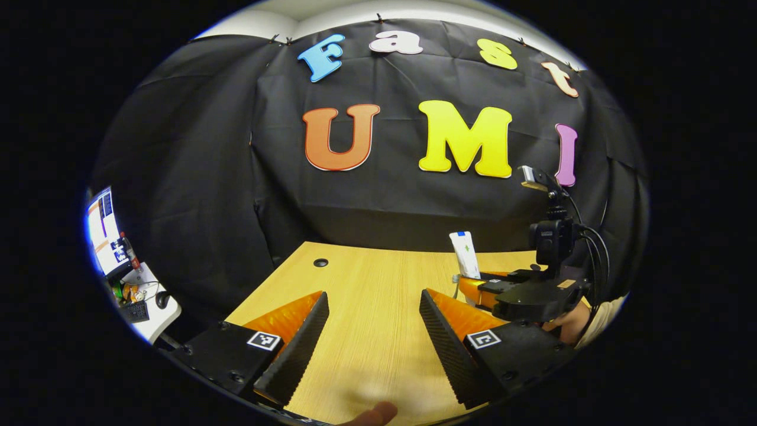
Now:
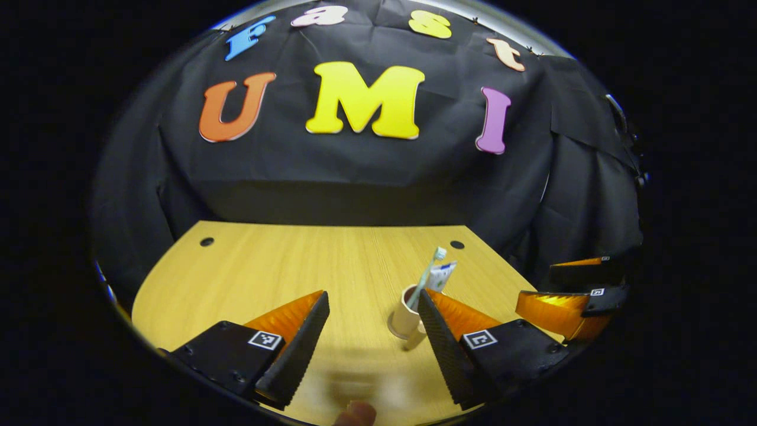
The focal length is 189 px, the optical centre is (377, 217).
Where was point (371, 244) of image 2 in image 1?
hidden
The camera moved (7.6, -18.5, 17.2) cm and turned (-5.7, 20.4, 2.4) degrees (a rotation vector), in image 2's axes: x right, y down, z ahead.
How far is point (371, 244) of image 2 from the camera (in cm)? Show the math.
Match in image 1: hidden, so can't triangulate
Estimated depth ~ 60.4 cm
